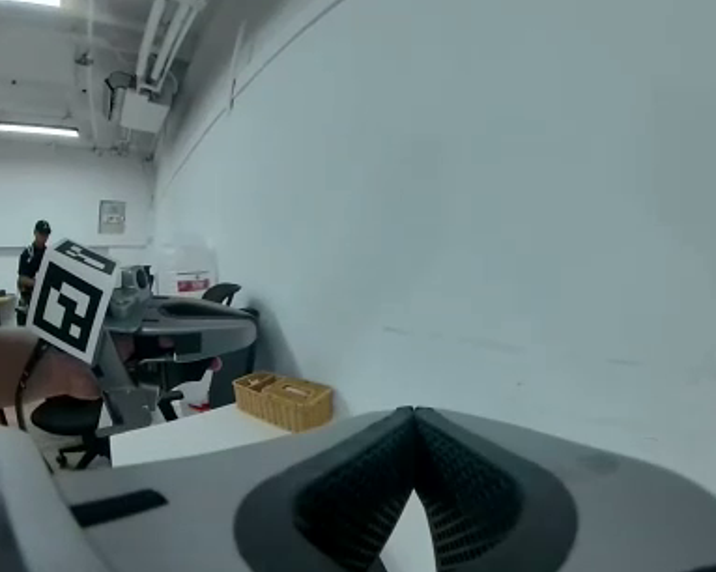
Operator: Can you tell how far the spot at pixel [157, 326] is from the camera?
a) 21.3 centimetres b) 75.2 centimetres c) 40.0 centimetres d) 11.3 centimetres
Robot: a) 21.3 centimetres
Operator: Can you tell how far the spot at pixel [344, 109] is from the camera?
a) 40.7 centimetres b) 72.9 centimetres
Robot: b) 72.9 centimetres
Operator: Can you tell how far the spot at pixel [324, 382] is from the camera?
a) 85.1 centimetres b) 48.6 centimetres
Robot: a) 85.1 centimetres
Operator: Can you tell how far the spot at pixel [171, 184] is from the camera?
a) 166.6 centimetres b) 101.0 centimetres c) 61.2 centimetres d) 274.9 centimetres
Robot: d) 274.9 centimetres
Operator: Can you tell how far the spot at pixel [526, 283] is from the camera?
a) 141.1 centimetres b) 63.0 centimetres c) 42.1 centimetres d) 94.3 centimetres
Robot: c) 42.1 centimetres
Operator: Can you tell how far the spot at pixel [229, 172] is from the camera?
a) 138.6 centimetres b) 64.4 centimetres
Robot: a) 138.6 centimetres
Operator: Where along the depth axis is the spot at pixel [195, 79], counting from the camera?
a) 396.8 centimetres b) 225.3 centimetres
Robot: b) 225.3 centimetres
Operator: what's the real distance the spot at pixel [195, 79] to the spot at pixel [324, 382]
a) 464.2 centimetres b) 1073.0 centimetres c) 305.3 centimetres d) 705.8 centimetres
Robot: c) 305.3 centimetres
